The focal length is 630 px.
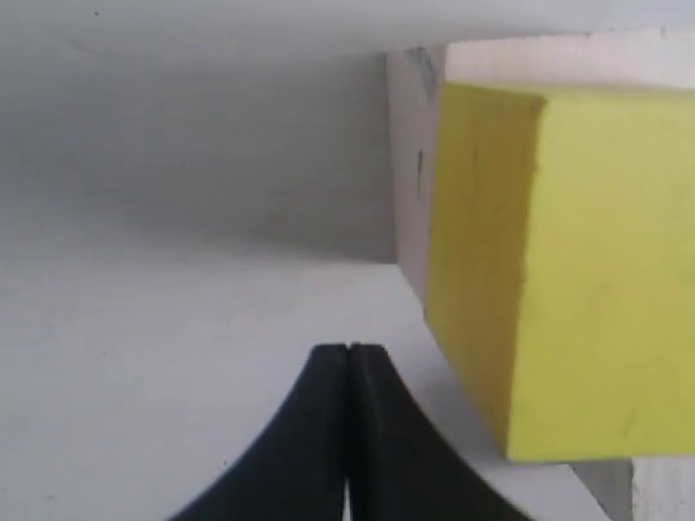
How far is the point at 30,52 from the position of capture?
20.6 centimetres

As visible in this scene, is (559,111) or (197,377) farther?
(197,377)

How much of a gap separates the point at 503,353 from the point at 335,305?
13.7 centimetres

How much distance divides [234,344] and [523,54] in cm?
15.1

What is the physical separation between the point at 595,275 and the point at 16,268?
0.655ft

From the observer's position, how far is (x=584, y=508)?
0.931ft

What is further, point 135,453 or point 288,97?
point 135,453

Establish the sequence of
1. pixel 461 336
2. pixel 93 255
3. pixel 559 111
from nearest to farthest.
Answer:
pixel 559 111 → pixel 461 336 → pixel 93 255

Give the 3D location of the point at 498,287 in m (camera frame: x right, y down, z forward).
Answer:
(0.026, 0.005, 0.111)

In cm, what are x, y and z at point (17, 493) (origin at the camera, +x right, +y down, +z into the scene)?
(-12.6, 8.8, 25.0)

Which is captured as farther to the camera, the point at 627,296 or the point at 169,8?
the point at 169,8

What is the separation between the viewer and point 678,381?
10.6 cm

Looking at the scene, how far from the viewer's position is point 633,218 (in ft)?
0.319

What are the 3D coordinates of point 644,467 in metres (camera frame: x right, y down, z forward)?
(0.102, 0.071, 0.225)

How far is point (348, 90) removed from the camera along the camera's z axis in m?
0.221

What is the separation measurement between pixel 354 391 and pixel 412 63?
0.369 feet

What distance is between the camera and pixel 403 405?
94mm

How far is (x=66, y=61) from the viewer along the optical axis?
0.682ft

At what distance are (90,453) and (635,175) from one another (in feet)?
0.740

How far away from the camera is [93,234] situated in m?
0.225

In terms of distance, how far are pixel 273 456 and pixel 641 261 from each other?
6.3 cm

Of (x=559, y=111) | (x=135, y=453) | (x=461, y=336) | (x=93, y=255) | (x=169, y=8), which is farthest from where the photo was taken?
(x=135, y=453)

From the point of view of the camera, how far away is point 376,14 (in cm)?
21.5
